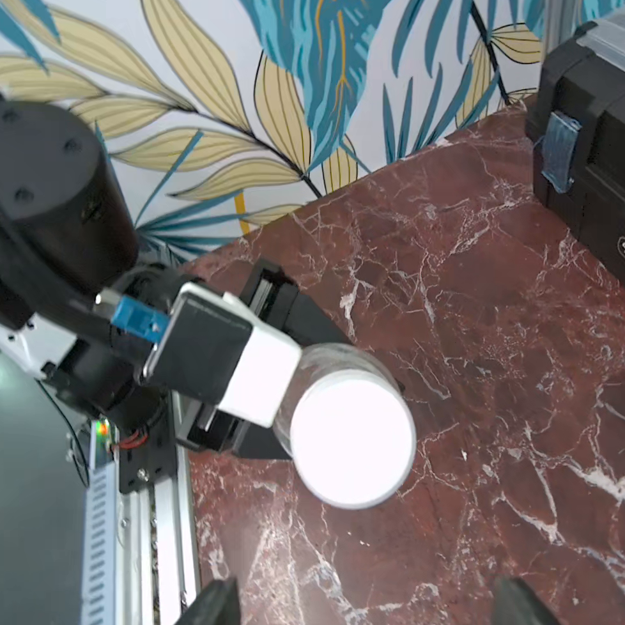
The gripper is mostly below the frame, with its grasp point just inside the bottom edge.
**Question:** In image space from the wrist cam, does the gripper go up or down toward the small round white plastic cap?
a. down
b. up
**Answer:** b

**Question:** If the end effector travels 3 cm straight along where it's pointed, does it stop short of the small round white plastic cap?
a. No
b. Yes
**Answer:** b

